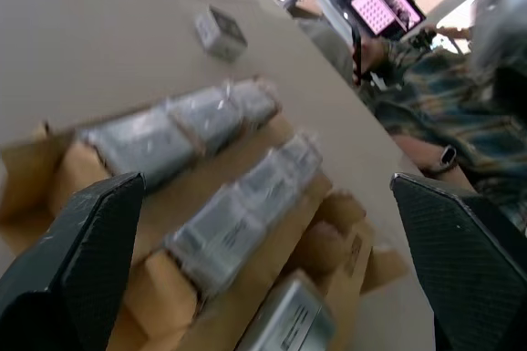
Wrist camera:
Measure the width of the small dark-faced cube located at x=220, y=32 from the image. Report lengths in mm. 57 millimetres
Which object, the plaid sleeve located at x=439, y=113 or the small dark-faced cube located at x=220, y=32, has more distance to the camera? the plaid sleeve
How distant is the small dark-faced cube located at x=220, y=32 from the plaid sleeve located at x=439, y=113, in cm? 76.4 centimetres
